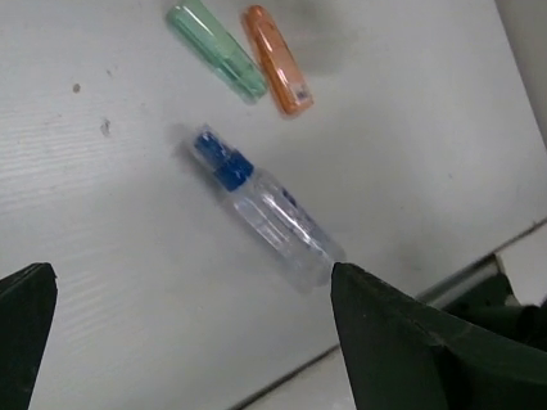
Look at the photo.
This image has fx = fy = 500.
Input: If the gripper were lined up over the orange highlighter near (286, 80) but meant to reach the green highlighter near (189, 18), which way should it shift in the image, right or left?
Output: left
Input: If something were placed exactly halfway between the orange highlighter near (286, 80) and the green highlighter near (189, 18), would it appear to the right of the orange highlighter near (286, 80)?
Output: no
